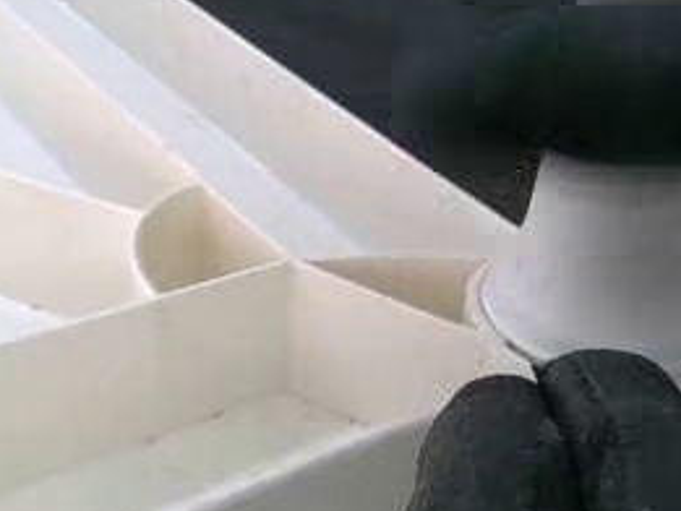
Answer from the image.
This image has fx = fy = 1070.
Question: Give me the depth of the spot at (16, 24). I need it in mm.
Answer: 305 millimeters

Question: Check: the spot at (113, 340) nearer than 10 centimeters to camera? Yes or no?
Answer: no

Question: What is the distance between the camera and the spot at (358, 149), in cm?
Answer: 25.9 centimeters

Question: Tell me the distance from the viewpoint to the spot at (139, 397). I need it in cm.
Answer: 19.6 centimeters

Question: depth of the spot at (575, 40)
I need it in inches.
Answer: 5.7 inches

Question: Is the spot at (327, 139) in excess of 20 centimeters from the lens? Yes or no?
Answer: yes

